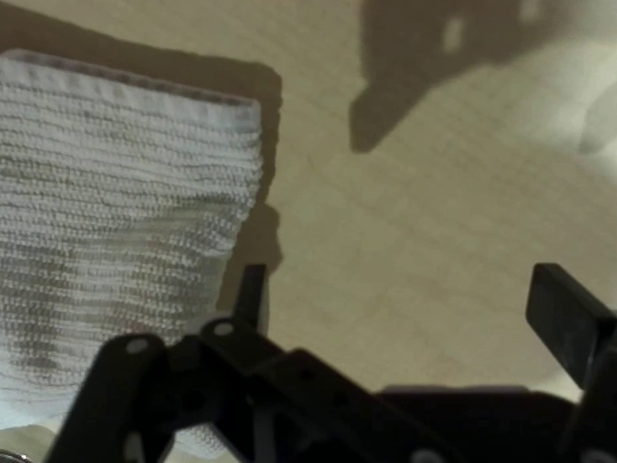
- Which one is closer to the lens, point [604, 371] or point [495, 379], in this image?
- point [604, 371]
- Taking depth into account, what's the distance between point [67, 130] and point [495, 379]?
- about 24.2 cm
- I need to know which of point [227, 338] and point [138, 267] is farther from the camera.
- point [138, 267]
- Is point [32, 306] at less than 8 cm from the camera? (Y/N)
- N
- From point [227, 338], how far is point [604, 371]?
- about 7.8 cm
